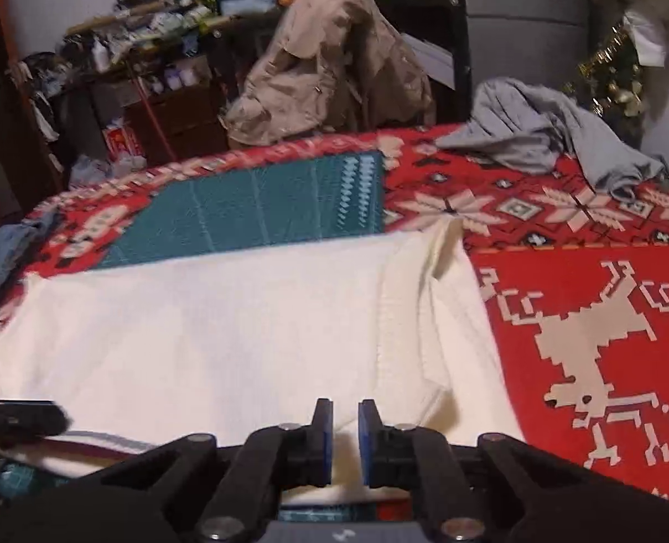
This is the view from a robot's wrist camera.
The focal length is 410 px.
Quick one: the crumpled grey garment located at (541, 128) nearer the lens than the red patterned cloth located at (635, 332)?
No.

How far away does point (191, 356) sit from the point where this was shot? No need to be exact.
24 centimetres.

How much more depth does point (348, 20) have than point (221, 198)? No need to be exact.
43 centimetres.

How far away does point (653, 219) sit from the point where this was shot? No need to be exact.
30 centimetres.

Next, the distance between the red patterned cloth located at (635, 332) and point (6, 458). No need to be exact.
43 centimetres.

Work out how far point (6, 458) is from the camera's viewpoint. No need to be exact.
20 centimetres.

